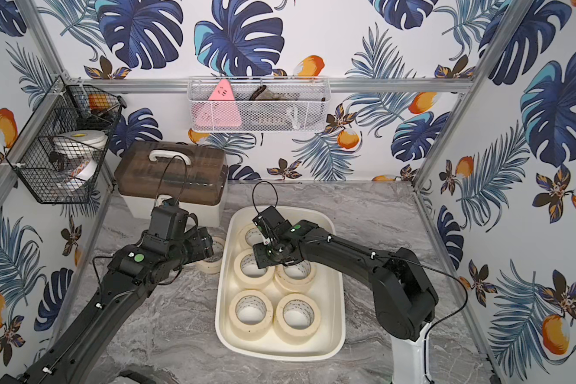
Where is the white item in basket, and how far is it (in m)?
(83, 149), 0.819 m
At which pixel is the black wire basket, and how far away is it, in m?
(60, 159), 0.958 m
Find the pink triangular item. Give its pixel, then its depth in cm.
(221, 111), 88.6 cm
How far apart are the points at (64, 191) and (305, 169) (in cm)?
80.3
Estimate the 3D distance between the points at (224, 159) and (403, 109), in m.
0.59
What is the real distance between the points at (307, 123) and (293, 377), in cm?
68.0
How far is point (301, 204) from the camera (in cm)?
116.8
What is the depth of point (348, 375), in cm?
81.3
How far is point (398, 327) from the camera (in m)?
0.53
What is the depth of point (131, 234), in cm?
108.3
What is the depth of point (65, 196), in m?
0.79
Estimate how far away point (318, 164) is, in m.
1.21
